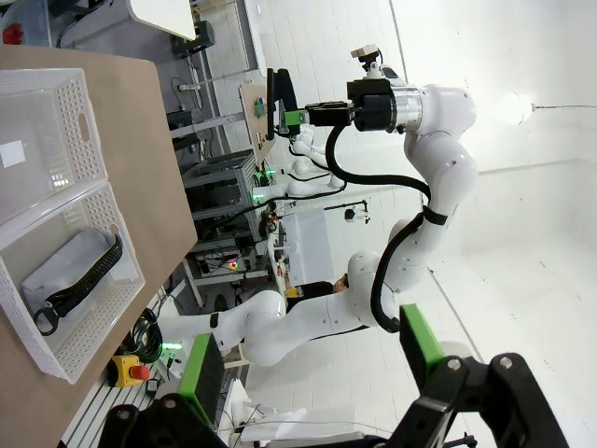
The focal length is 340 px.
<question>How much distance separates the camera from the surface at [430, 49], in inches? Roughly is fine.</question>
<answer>131</answer>
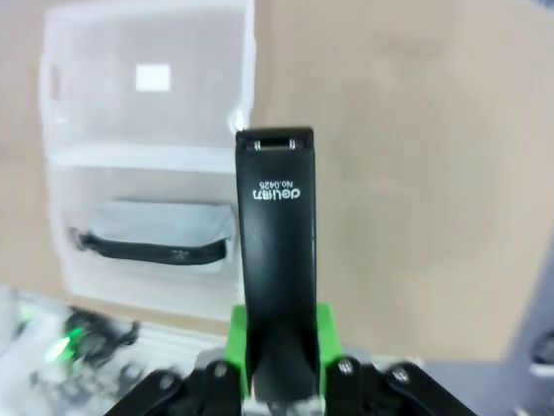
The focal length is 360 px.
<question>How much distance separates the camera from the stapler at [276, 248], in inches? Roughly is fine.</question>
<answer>5</answer>
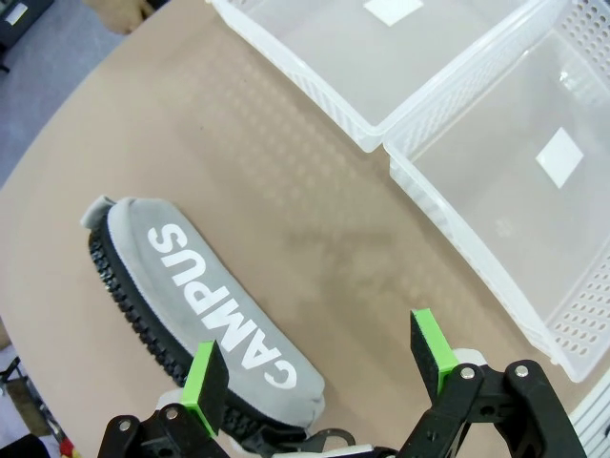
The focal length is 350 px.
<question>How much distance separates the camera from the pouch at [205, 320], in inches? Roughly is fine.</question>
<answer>9</answer>
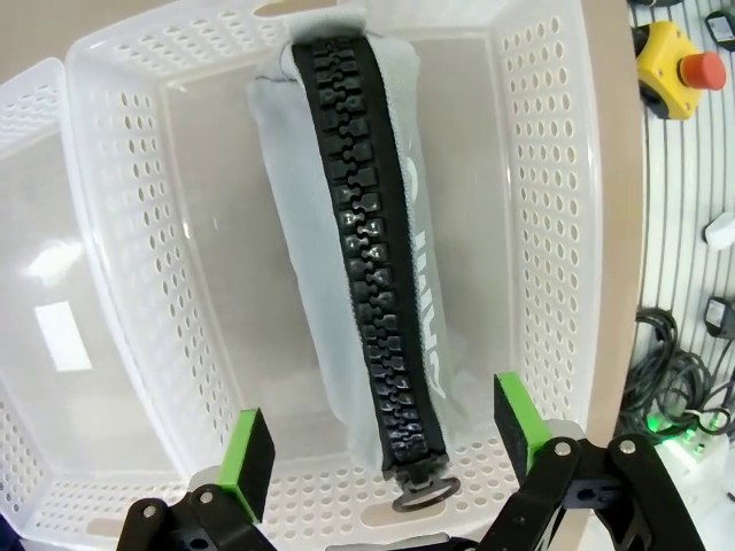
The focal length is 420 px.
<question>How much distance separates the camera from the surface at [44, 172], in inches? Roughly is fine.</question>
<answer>8</answer>
